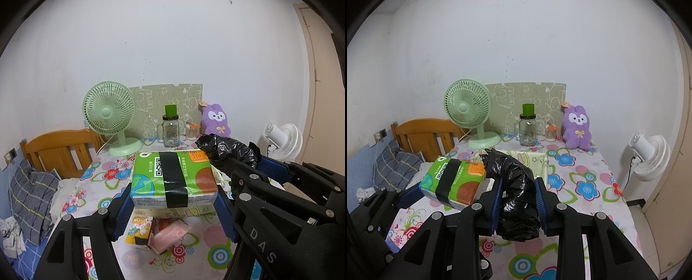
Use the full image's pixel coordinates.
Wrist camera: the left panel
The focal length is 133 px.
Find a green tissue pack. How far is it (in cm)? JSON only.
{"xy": [172, 176], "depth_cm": 10.9}
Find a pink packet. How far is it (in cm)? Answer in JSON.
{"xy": [170, 236], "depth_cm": 23.2}
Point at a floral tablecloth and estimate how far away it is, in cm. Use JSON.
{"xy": [103, 172], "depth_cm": 45.0}
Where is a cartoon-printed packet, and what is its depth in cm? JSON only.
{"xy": [138, 226], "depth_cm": 23.5}
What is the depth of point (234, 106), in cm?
69.5
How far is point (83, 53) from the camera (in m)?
0.448
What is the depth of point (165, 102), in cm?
65.5
